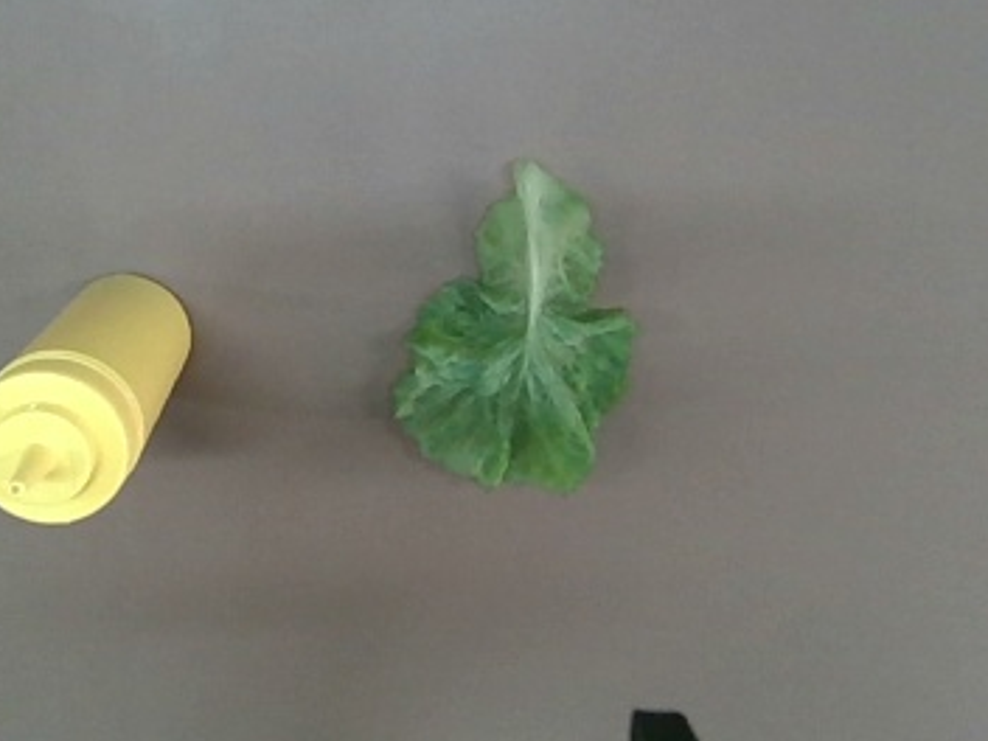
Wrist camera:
Operator: Looking at this image, is the lettuce leaf too wide for a gripper whose fingers open to 7 centimeters? Answer in JSON.
Robot: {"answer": true}
Operator: Seen from the wrist camera, is moving the lettuce leaf toward the yellow squeeze bottle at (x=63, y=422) a move to the right or to the left? Answer in JSON.
Robot: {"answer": "left"}
